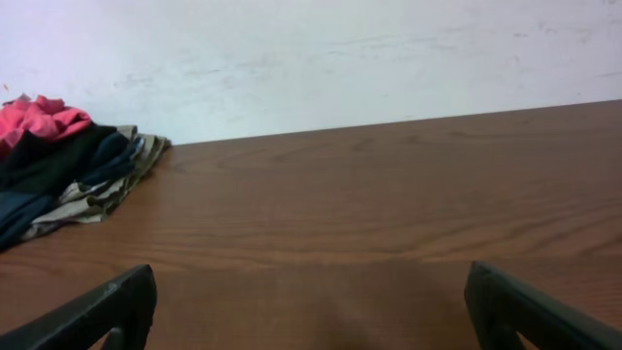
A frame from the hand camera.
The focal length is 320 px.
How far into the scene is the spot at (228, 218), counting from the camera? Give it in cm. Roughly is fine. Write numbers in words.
Forty-two centimetres.
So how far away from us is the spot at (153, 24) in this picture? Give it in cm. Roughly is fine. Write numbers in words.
Fifty-five centimetres.
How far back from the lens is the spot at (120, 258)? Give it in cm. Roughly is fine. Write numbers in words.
Thirty-eight centimetres.
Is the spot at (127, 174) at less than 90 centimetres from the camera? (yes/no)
Yes.
